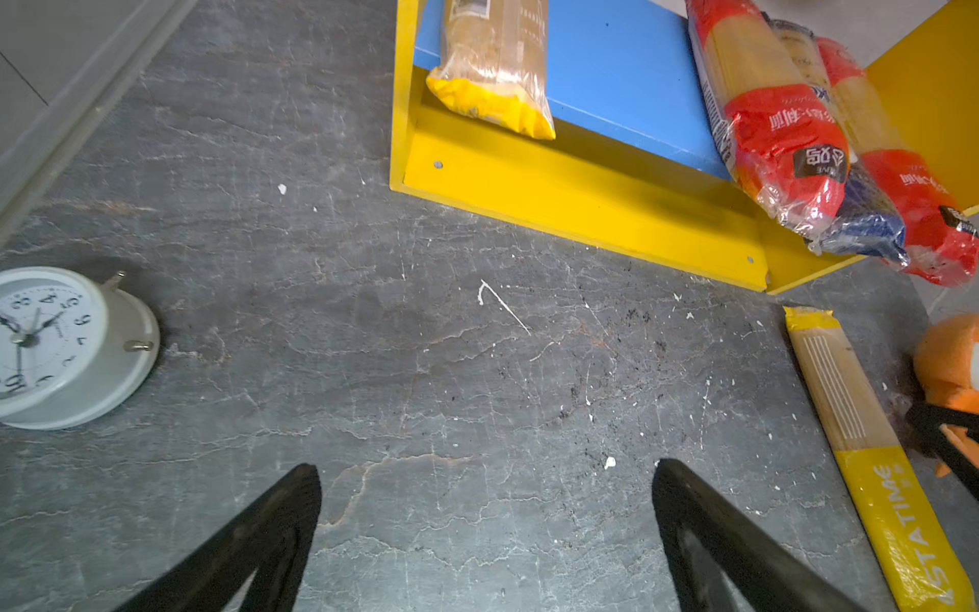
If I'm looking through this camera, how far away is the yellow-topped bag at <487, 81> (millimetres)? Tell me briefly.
I'd say 192 millimeters.
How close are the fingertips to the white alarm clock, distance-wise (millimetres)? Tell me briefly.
It's 249 millimeters.
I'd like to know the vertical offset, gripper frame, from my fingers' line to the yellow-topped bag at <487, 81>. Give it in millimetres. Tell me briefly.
A correction of 99 millimeters up.
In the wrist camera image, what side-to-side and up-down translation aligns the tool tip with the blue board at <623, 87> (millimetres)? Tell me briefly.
Adjust 115 millimeters right and 100 millimeters up.
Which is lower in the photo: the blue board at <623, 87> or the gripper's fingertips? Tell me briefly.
The gripper's fingertips are lower in the photo.
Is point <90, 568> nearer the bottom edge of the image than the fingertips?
Yes.
